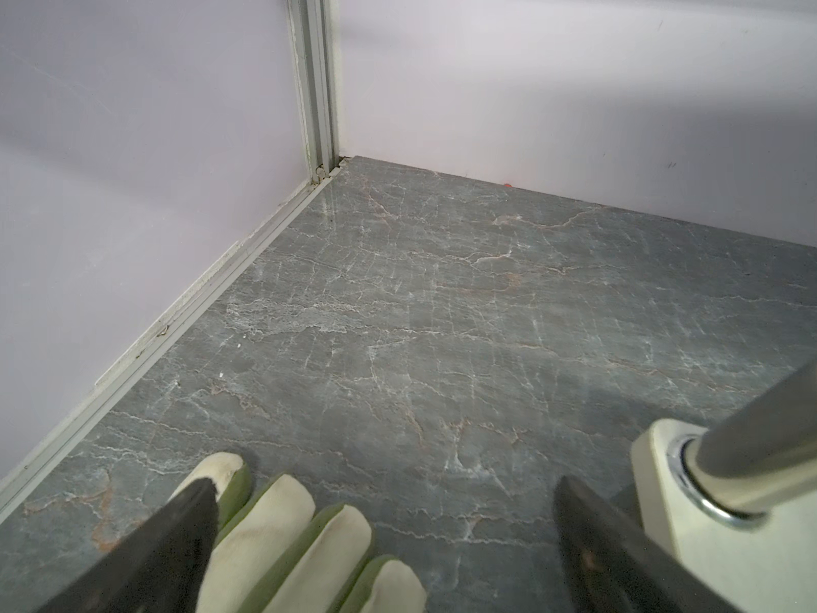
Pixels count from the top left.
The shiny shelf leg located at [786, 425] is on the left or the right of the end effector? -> From what I can see, right.
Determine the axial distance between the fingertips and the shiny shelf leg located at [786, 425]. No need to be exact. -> The shiny shelf leg located at [786, 425]: 1 centimetre.
